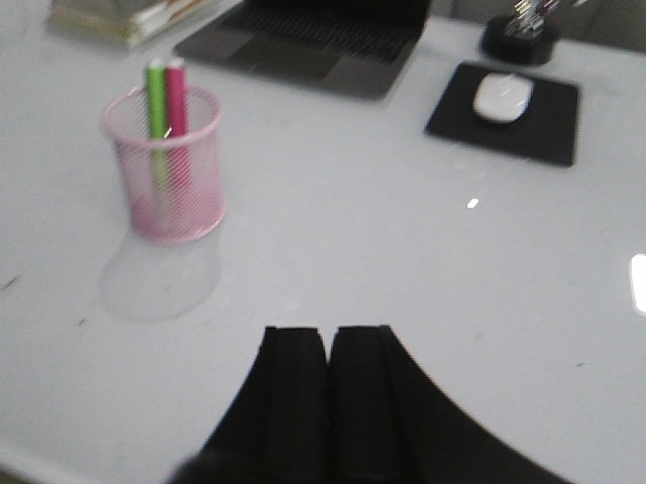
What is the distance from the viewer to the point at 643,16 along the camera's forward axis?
802 mm

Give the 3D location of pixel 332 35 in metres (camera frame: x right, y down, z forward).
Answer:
(0.019, -0.293, 0.751)

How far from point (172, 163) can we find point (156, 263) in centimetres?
8.6

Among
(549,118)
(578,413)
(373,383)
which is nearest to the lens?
(373,383)

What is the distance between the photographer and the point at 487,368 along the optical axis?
0.345m

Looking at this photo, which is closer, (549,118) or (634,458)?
(634,458)

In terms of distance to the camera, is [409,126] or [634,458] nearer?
[634,458]

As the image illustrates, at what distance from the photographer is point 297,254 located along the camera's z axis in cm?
42.0

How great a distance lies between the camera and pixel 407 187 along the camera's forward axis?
0.500 meters

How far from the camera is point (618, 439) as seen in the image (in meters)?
0.312

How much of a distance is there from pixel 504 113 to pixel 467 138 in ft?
0.190

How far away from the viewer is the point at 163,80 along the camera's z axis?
0.382m

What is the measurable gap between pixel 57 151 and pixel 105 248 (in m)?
0.167

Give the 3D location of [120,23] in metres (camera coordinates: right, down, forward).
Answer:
(-0.277, -0.288, 0.699)

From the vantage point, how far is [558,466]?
297mm

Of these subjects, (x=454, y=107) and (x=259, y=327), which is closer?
(x=259, y=327)

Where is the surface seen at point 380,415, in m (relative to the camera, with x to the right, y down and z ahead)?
(0.010, 0.031, 0.085)

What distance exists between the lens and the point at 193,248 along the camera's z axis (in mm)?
420

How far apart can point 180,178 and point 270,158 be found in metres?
0.155

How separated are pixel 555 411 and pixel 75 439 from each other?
0.298m

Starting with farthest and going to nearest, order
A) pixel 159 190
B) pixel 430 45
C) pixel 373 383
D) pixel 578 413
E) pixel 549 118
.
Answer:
pixel 430 45 → pixel 549 118 → pixel 159 190 → pixel 578 413 → pixel 373 383

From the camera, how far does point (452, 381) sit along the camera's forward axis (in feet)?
1.103

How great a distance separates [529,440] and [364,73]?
50.1cm
